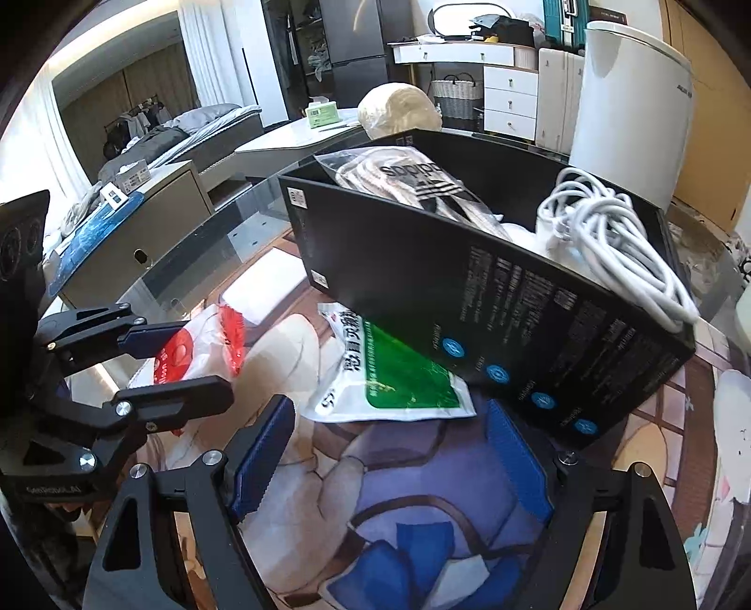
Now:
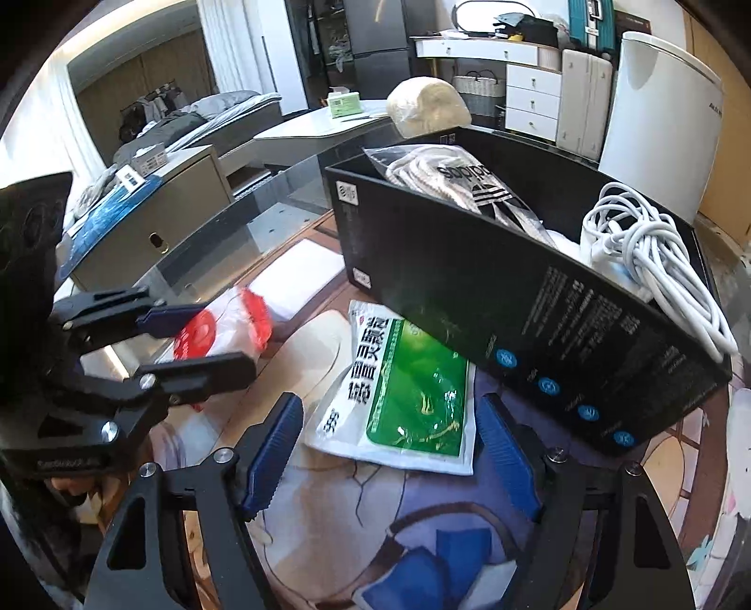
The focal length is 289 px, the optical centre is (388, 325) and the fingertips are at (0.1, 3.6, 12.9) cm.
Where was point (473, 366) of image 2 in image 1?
[429, 359]
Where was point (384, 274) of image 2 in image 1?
[338, 274]
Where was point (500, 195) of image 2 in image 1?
[448, 190]
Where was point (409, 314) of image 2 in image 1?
[363, 311]
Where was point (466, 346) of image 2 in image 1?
[415, 339]
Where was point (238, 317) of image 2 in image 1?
[212, 340]
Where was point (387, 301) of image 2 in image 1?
[344, 300]
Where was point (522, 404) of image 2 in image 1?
[477, 394]
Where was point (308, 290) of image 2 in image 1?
[276, 296]
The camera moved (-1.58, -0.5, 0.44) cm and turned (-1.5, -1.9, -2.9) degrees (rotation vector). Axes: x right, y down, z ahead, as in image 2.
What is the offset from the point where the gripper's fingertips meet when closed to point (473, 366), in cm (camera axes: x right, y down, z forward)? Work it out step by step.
Same point in image 1: (429, 359)
Lens distortion: too large to triangulate
Depth by eye ≈ 12.7 cm
Right of the camera ≈ 3.9 cm
Down from the camera ≈ 1.9 cm
Offset = (right, down, depth) - fingertips = (3.9, 1.9, 12.7) - (0.1, 3.6, 12.9) = (3.8, -1.7, -0.2) cm
Between the fingers? maybe
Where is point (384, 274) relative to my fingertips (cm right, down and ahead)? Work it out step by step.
Same point in image 1: (338, 274)
Lens distortion: small
Without the rotation = (338, 274) rotated by (1.5, 1.9, 2.9) degrees = (350, 264)
Shift in x = 350 - 384 = -34 px
Pixels from centre = 350 - 388 = -38 px
Depth = (focal length * move right - pixels from centre * move ahead) / shift = (289 * (-1.58) - (-38) * 0.44) / (-34) = (-456.62 - (-16.72)) / (-34) = -439.9 / (-34) = 12.9 cm
Right of the camera = (x - centre x) * depth / focal length = (384 - 388) * 12.9 / 289 = -0.2 cm
Down from the camera = (y - centre y) * depth / focal length = (274 - 325) * 12.9 / 289 = -2.3 cm
Offset = (right, down, depth) - fingertips = (-0.2, -2.3, 12.9) - (0.1, 3.6, 12.9) = (-0.3, -5.9, 0.0) cm
Between the fingers? no
